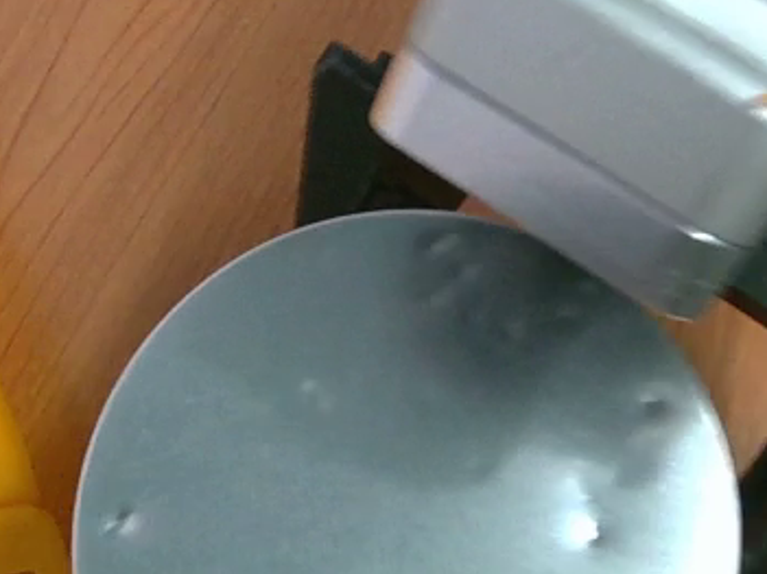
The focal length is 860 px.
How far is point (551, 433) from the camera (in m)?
0.118
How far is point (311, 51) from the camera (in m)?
0.276
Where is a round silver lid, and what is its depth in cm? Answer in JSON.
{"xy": [407, 522], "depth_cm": 11.4}
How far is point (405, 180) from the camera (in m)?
0.150
